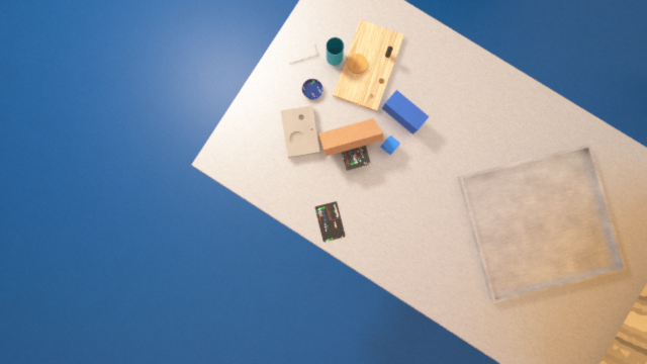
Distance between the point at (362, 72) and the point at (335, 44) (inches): 3.5
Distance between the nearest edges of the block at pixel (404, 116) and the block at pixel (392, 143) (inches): 1.7
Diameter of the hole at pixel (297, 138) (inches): 1.4
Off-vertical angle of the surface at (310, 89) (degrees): 89
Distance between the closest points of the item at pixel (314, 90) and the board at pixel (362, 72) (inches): 1.0
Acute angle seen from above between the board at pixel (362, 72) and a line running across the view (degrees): 70
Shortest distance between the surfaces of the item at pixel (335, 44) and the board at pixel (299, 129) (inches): 4.4
